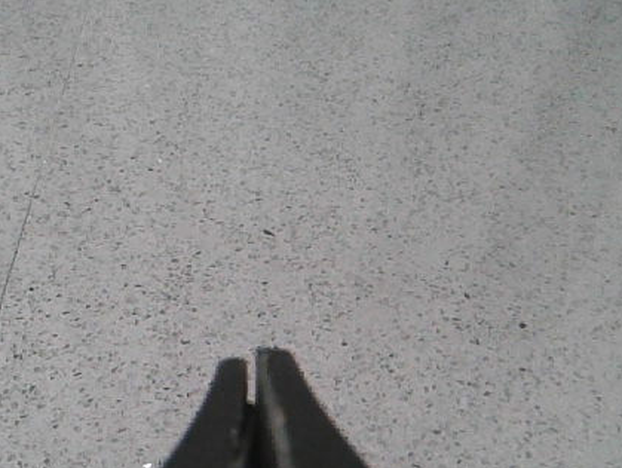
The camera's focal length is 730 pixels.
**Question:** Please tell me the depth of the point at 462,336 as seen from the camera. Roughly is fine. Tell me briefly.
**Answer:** 337 millimetres or so.

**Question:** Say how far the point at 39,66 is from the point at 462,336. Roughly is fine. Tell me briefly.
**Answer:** 309 millimetres

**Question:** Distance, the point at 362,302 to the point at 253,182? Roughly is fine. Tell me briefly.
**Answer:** Looks like 96 millimetres.

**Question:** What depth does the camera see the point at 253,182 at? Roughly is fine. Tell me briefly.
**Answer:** Somewhere near 396 millimetres.

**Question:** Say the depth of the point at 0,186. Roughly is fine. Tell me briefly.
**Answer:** Roughly 374 millimetres.

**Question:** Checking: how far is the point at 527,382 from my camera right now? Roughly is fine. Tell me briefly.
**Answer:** Looks like 324 millimetres.

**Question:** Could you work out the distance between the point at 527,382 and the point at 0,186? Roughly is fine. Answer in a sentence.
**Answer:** My estimate is 274 millimetres.

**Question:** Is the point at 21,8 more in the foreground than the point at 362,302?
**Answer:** Nope

